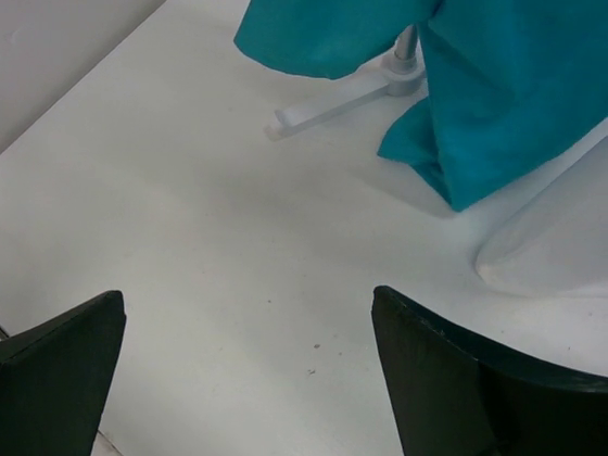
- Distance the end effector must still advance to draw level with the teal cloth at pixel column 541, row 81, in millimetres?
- About 242 millimetres along the axis.
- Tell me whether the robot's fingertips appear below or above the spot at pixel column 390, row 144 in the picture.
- The robot's fingertips appear below the spot at pixel column 390, row 144 in the picture.
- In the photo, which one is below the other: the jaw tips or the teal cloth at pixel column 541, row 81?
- In the photo, the jaw tips are below the teal cloth at pixel column 541, row 81.
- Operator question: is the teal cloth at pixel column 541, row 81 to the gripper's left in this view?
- no
